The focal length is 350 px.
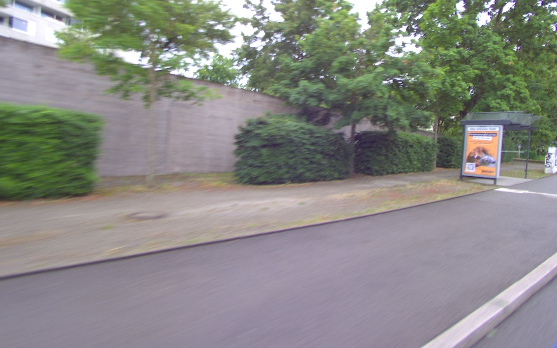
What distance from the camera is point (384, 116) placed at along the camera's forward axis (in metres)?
12.0

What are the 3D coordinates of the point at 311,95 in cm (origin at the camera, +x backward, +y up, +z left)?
(-1266, 274, -123)

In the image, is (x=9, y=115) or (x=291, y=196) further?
(x=291, y=196)

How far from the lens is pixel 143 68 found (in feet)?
31.6

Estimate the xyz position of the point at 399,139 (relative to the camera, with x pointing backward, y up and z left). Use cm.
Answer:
(-1516, 145, -525)

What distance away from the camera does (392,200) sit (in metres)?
9.02

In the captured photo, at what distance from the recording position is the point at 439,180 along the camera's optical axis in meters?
13.5

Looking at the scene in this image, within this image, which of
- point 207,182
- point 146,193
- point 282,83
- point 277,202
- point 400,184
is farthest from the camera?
point 282,83

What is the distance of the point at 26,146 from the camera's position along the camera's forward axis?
276 inches

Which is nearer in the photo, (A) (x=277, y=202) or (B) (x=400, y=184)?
(A) (x=277, y=202)

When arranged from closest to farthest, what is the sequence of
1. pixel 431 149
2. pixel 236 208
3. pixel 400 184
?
pixel 236 208 < pixel 400 184 < pixel 431 149

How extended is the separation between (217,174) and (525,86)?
63.4 ft

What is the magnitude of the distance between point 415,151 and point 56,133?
564 inches

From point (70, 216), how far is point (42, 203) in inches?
53.1

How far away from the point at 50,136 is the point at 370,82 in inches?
326

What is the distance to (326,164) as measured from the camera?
1205 centimetres

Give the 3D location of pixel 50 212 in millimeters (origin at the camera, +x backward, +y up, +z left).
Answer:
(-6260, -633, 3894)

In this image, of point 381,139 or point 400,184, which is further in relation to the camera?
point 381,139

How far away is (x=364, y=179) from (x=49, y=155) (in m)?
9.74

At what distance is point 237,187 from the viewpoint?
10.0 metres

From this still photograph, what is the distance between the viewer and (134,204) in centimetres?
726

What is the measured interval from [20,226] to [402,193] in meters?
8.80

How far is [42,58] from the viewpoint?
1011 centimetres
